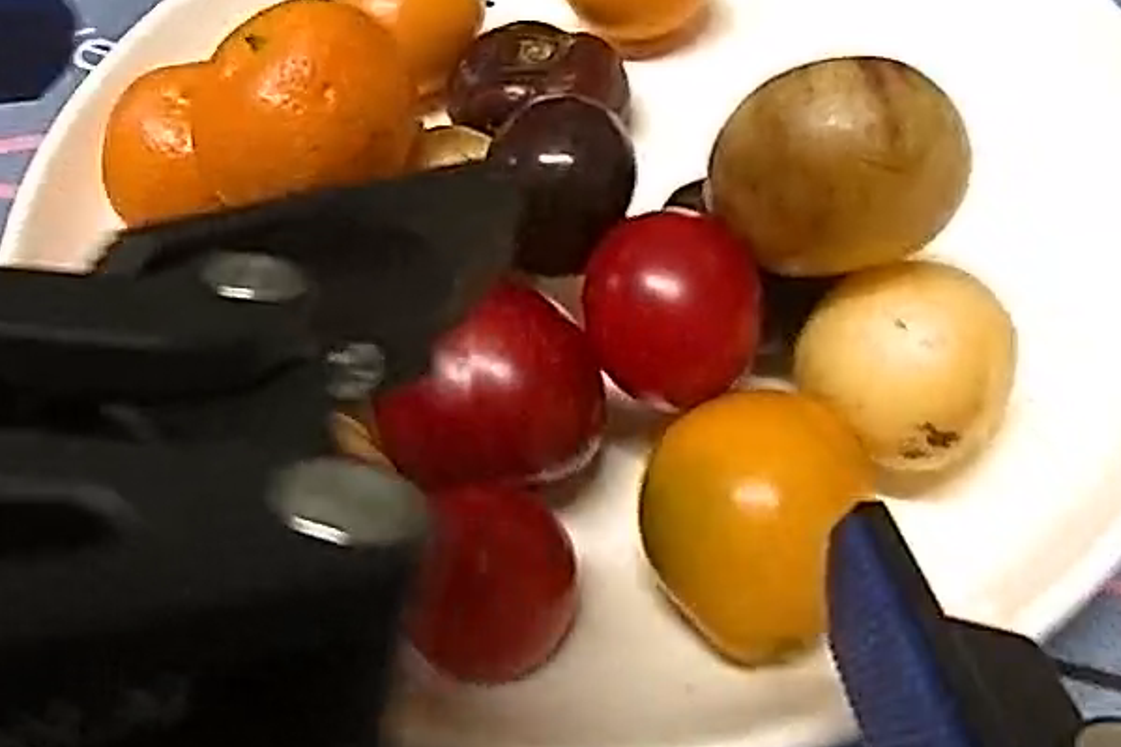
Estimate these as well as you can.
- To reach the white plate near (1101,227) from the image centre, should the gripper move away from or towards the image's right edge?
- Towards
- Taking x to grow rightward, would the offset dx = x_object - x_centre for the white plate near (1101,227) be positive or negative?
- Positive
